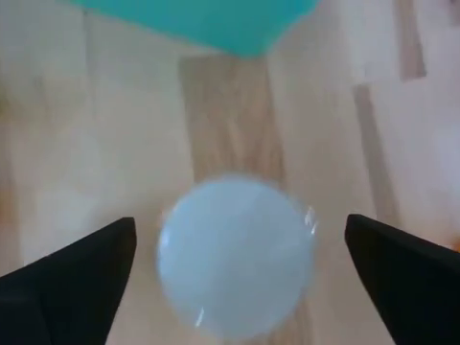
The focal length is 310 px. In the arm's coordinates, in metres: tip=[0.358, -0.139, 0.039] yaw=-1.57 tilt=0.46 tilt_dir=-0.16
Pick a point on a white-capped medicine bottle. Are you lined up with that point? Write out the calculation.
White-capped medicine bottle: pixel (236, 254)
Where the gripper would land: (239, 229)
Gap right in the image ≈ -0.002 m
Gap up in the image ≈ -0.008 m
Image right, in the arm's axes = (cos(yaw), sin(yaw)) = (cos(-1.57), sin(-1.57)) = (0.001, -1.000)
Image up, in the arm's axes = (-sin(yaw), cos(yaw)) = (1.000, 0.001)
Move = gap right × image right + gap up × image up = -0.002 × (0.001, -1.000) + (-0.008) × (1.000, 0.001) = (-0.008, 0.002) m
Goal = tip + move = (0.358, -0.139) + (-0.008, 0.002) = (0.350, -0.137) m
Distance to move = √((-0.008)² + 0.002²) = 0.008 m
Lined up (within 0.02 m)? 0.008 < 0.02, so yes
